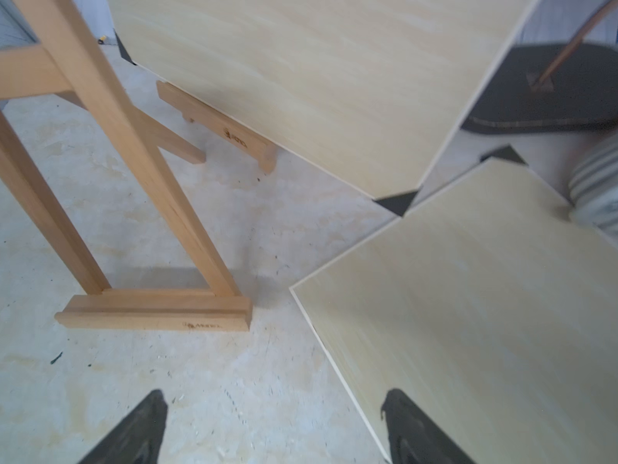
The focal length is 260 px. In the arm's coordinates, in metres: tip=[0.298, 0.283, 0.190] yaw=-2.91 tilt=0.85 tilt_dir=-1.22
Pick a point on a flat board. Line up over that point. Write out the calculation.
Flat board: pixel (472, 321)
Where the gripper would land: (303, 370)
Gap right in the picture: about 0.165 m
Gap up in the picture: about 0.043 m
Picture right, in the arm's axes = (cos(yaw), sin(yaw)) = (cos(-2.91), sin(-2.91)) = (-0.973, -0.230)
Picture up, in the arm's axes = (-sin(yaw), cos(yaw)) = (0.230, -0.973)
Move = gap right * picture right + gap up * picture up = 0.165 * (-0.973, -0.230) + 0.043 * (0.230, -0.973) = (-0.151, -0.080) m
New position = tip + move = (0.298, 0.283) + (-0.151, -0.080) = (0.147, 0.203) m
Length of the move = sqrt((-0.151)^2 + (-0.080)^2) = 0.171 m
Lined up to begin with (within 0.02 m)? 0.171 >= 0.02, so no
